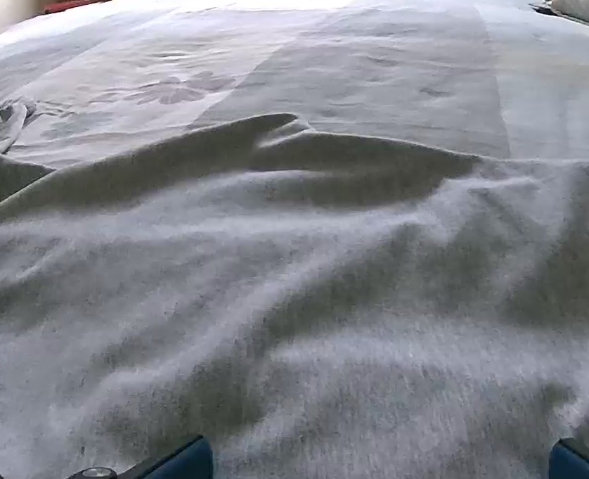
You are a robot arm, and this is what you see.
What's the depth to point (153, 249)?
Options: 16.5 in | 5.7 in | 9.7 in
Answer: 9.7 in
Compute the norm of the vector from point (250, 5) to point (153, 249).
Options: 32.4 in | 60.5 in
Answer: 32.4 in
Which has the larger distance to the camera, point (366, 289) or point (295, 380)?
Options: point (295, 380) | point (366, 289)
Answer: point (366, 289)
How distant is point (49, 310) from point (177, 199)?
Options: 2.0 in | 3.9 in
Answer: 3.9 in
quick check: point (237, 91) or point (49, 310) closer to cam?
Options: point (237, 91) | point (49, 310)
Answer: point (49, 310)
How distant is point (366, 289) from point (295, 380)?
Options: 1.0 in | 0.5 in | 2.1 in
Answer: 2.1 in
Which would the camera see as farther away: point (177, 199) or point (250, 5)?
Options: point (250, 5) | point (177, 199)
Answer: point (250, 5)
